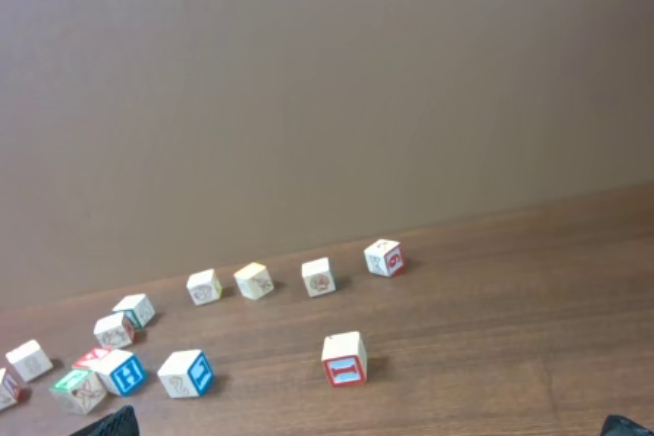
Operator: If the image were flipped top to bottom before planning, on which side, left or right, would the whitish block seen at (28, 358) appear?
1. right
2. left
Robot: 2
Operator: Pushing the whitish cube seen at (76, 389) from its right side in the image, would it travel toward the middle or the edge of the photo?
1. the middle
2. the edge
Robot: 2
